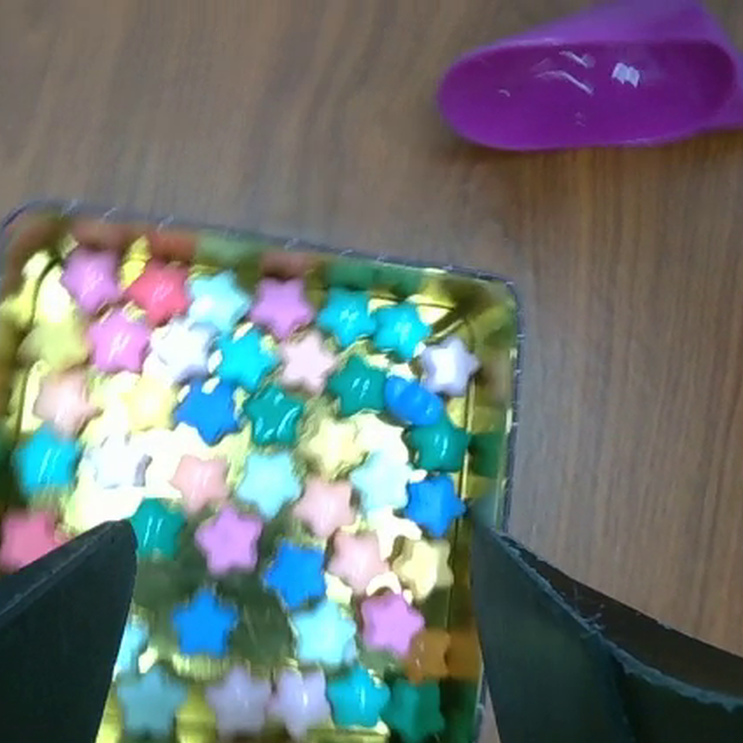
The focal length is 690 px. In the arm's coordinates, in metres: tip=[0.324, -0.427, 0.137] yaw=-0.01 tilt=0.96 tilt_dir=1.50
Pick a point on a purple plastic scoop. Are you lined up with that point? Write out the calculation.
Purple plastic scoop: pixel (626, 70)
Going straight down, the gripper lands at: (285, 524)
Error right in the picture: about 0.120 m
Error up in the picture: about 0.164 m
Picture right, in the arm's axes = (cos(yaw), sin(yaw)) = (cos(-0.01), sin(-0.01)) = (1.000, -0.010)
Picture up, in the arm's axes = (-sin(yaw), cos(yaw)) = (0.010, 1.000)
Move = error right * picture right + error up * picture up = 0.120 * (1.000, -0.010) + 0.164 * (0.010, 1.000) = (0.122, 0.163) m
Target = tip + move = (0.324, -0.427) + (0.122, 0.163) = (0.446, -0.264) m
Length of the move = sqrt(0.122^2 + 0.163^2) = 0.204 m
Lined up (within 0.02 m)? 0.204 >= 0.02, so no
